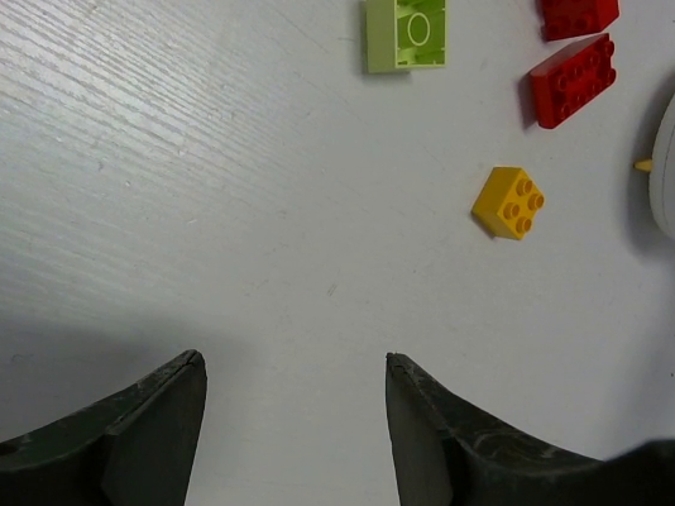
Is the small red lego at (575, 75) positioned on the right or on the left of the yellow-green lego at (406, 30), as seen in the image?
right
With the gripper camera view in mind, would the small red lego at (575, 75) be wider than 6cm?
No
Would the gripper, opening to 9cm, be wide enough for the yellow-orange lego at (507, 205)?
Yes
Toward the yellow-orange lego at (507, 205), how far does the small red lego at (575, 75) need to go in each camera direction: left/right, up/down, forward/back? Give it in cm. Roughly is fine. Count left and down and forward as positive.
4, 8, 0
Does the yellow-orange lego at (507, 205) need to move down or up in the image so that it reaches the yellow-green lego at (406, 30)?
up
